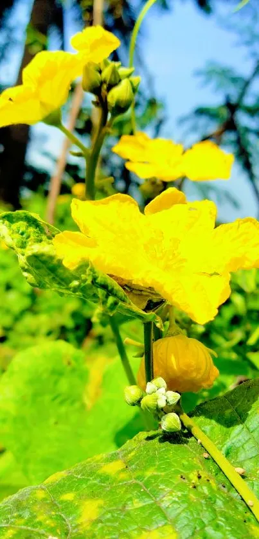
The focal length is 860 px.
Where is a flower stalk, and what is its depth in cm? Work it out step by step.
Position in the image: (96, 151)
Endpoints: (87, 199), (105, 99)
Size in the image = sqrt((105 - 87)**2 + (199 - 99)**2) = 102 px
True size ~ 5.0 cm
Distance from the camera = focal length * true size / size in the image = 860 * 5.0 / 102 = 42.2 cm
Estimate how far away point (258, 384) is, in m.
0.35
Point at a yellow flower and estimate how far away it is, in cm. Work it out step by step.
Position in the image: (173, 159)
Endpoints: (112, 149), (231, 167)
Size in the image = sqrt((231 - 112)**2 + (167 - 149)**2) = 120 px
True size ~ 6.9 cm
Distance from the camera = focal length * true size / size in the image = 860 * 6.9 / 120 = 49.5 cm
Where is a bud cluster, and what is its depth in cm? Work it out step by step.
Position in the image: (111, 84)
Endpoints: (85, 65), (133, 100)
Size in the image = sqrt((133 - 85)**2 + (100 - 65)**2) = 59 px
True size ~ 2.8 cm
Distance from the camera = focal length * true size / size in the image = 860 * 2.8 / 59 = 40.8 cm
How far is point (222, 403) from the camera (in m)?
0.35
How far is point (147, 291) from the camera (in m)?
0.33
